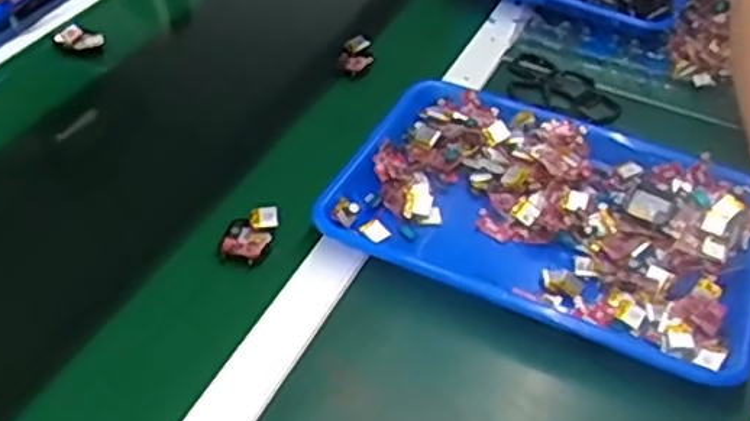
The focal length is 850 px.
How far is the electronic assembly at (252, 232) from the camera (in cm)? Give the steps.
Edge pixels: (270, 205), (248, 266)
Real size ≈ 5.3 cm
Size in pixels = √((270 - 248)² + (266 - 205)²) = 65 px
Distance from the camera = focal length × real size / size in pixels = 850 × 5.3 / 65 = 69.3 cm
